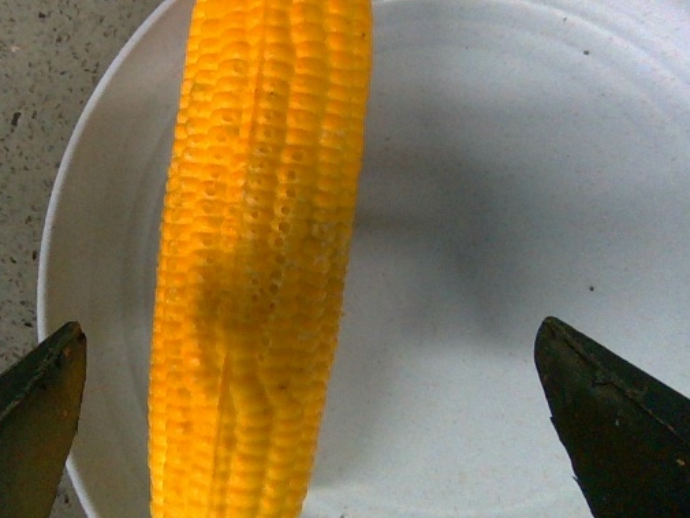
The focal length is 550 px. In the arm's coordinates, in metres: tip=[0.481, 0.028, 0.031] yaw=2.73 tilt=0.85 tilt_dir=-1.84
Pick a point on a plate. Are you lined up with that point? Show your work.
Plate: at (529, 193)
Where the gripper would land if lowered straight down: (313, 344)
Offset right in the picture: about 0.060 m
Offset up in the picture: about 0.045 m
Picture right, in the arm's axes = (cos(yaw), sin(yaw)) = (cos(2.73), sin(2.73)) = (-0.916, 0.400)
Picture up, in the arm's axes = (-sin(yaw), cos(yaw)) = (-0.400, -0.916)
Move = offset right * picture right + offset up * picture up = 0.060 * (-0.916, 0.400) + 0.045 * (-0.400, -0.916) = (-0.073, -0.017) m
New position = tip + move = (0.481, 0.028) + (-0.073, -0.017) = (0.408, 0.011) m
Length of the move = sqrt((-0.073)^2 + (-0.017)^2) = 0.075 m
Lined up (within 0.02 m)? 0.075 >= 0.02, so no
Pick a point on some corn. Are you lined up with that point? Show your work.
Corn: at (261, 179)
Where the gripper would land if lowered straight down: (313, 344)
Offset right in the picture: about -0.011 m
Offset up in the picture: about 0.035 m
Picture right, in the arm's axes = (cos(yaw), sin(yaw)) = (cos(2.73), sin(2.73)) = (-0.916, 0.400)
Picture up, in the arm's axes = (-sin(yaw), cos(yaw)) = (-0.400, -0.916)
Move = offset right * picture right + offset up * picture up = -0.011 * (-0.916, 0.400) + 0.035 * (-0.400, -0.916) = (-0.004, -0.036) m
New position = tip + move = (0.481, 0.028) + (-0.004, -0.036) = (0.477, -0.008) m
Length of the move = sqrt((-0.004)^2 + (-0.036)^2) = 0.036 m
Lined up (within 0.02 m)? 0.036 >= 0.02, so no
